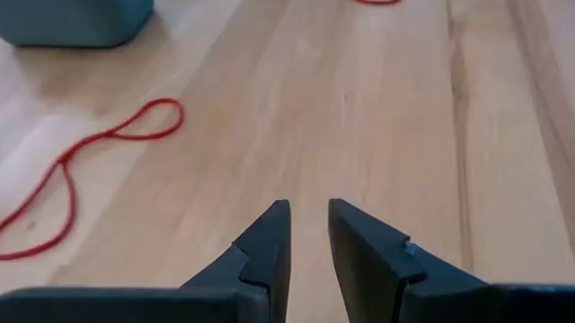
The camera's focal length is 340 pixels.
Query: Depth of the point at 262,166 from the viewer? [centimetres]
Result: Approximately 20.1 cm
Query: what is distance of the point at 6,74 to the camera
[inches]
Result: Approximately 11.0 in
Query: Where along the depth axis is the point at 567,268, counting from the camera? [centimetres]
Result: Approximately 15.5 cm
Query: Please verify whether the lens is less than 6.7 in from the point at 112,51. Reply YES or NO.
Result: NO
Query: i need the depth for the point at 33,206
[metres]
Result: Approximately 0.193 m
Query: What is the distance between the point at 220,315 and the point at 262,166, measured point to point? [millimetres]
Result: Approximately 166 mm
